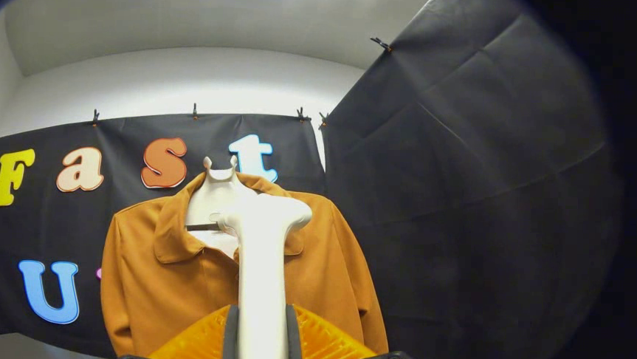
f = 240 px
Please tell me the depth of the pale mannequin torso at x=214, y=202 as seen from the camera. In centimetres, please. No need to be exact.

It's roughly 37 centimetres from the lens.

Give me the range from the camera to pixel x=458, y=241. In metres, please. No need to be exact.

The depth is 0.58 metres.

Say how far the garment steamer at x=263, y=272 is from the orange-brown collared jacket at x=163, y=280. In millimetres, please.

About 243 millimetres apart.

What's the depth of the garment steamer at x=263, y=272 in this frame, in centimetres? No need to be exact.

Roughly 13 centimetres.

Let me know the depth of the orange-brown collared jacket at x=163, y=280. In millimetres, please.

258 millimetres from the camera.

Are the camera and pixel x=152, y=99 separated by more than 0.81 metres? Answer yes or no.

yes

